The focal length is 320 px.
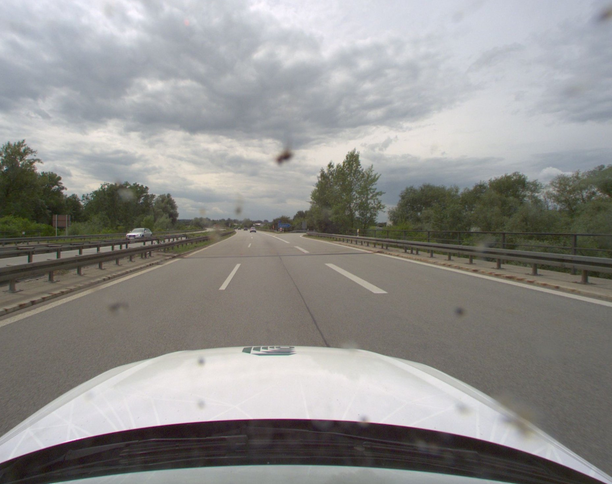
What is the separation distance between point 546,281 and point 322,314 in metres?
6.13

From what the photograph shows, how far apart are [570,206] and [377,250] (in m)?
48.8

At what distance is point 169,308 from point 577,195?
62978 mm

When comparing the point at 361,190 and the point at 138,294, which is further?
the point at 361,190

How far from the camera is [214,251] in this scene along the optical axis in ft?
73.8

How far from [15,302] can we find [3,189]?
6631 cm

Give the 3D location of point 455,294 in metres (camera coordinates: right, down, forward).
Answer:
(3.10, 1.09, 7.37)

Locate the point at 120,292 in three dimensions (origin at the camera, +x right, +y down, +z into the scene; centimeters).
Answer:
(-477, 129, 767)

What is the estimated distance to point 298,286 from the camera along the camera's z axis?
8510mm

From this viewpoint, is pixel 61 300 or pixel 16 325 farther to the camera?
pixel 61 300

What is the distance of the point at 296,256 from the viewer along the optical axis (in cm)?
1764

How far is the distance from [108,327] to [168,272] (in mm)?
6813

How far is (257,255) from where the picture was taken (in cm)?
1904

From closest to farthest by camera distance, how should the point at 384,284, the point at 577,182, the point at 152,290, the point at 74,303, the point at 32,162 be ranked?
the point at 74,303 < the point at 152,290 < the point at 384,284 < the point at 577,182 < the point at 32,162

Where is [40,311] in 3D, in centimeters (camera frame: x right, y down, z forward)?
(-533, 139, 580)

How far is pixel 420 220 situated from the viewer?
70501 mm

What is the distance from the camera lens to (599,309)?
6244 mm

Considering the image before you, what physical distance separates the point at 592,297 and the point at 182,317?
7848mm

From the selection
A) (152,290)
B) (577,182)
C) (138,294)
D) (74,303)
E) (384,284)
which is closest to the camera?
(74,303)

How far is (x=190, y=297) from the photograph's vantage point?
7083mm

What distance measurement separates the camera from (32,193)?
177 ft

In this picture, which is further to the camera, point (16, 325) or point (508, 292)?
point (508, 292)

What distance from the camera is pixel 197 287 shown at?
8357 mm
